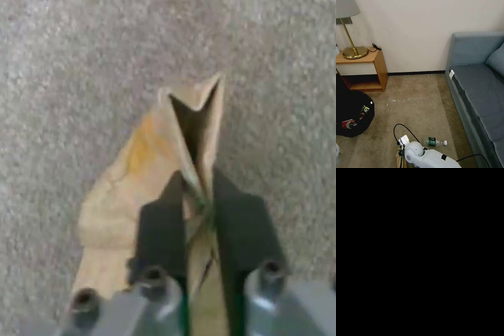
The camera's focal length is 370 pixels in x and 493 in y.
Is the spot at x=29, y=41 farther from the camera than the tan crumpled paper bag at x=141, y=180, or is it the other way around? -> spot at x=29, y=41
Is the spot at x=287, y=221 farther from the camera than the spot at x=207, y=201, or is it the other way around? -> spot at x=287, y=221
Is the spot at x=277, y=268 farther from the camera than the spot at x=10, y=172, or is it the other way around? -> spot at x=10, y=172
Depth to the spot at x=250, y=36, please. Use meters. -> 0.165
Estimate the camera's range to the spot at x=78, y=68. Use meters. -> 0.177
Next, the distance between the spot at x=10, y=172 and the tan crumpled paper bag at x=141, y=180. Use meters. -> 0.076
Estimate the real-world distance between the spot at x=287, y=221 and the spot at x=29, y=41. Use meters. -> 0.140
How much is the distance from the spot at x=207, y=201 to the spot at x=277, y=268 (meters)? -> 0.041
